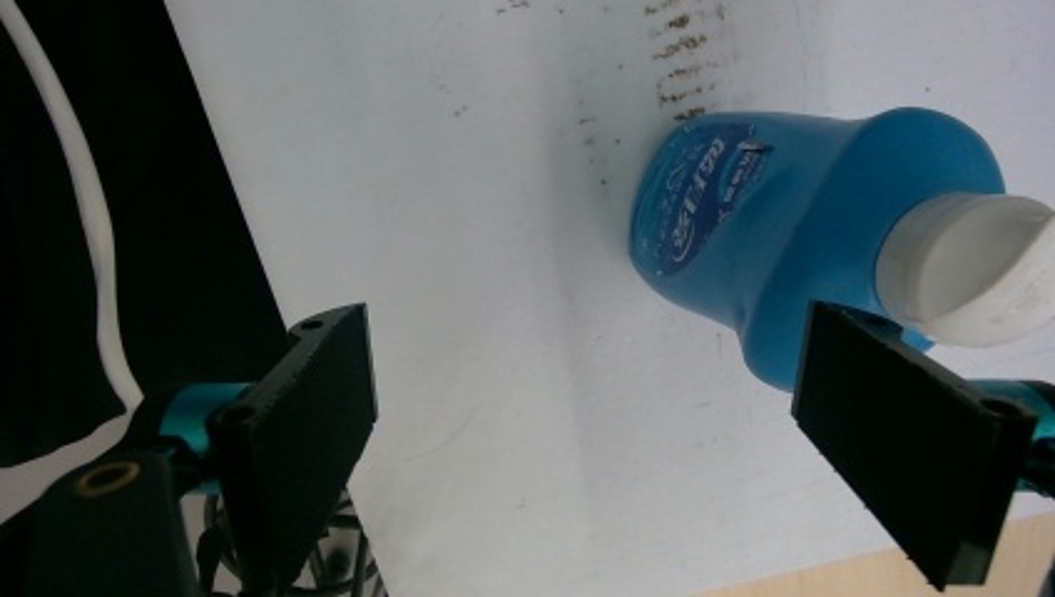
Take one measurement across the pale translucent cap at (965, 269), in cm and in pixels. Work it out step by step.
Physical size ≈ 3.0 cm
Endpoints: (965, 195), (965, 344)
Size in the image = 344 - 195 = 149 px
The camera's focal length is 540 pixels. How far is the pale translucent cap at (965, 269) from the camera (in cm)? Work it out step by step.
Distance from the camera = focal length × physical size / size in the image = 540 × 3.0 / 149 = 10.9 cm
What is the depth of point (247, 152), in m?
0.271
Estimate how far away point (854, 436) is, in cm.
8.4
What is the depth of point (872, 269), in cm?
12.6
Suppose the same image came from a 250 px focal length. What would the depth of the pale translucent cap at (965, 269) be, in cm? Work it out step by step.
Distance from the camera = focal length × physical size / size in the image = 250 × 3.0 / 149 = 5.0 cm
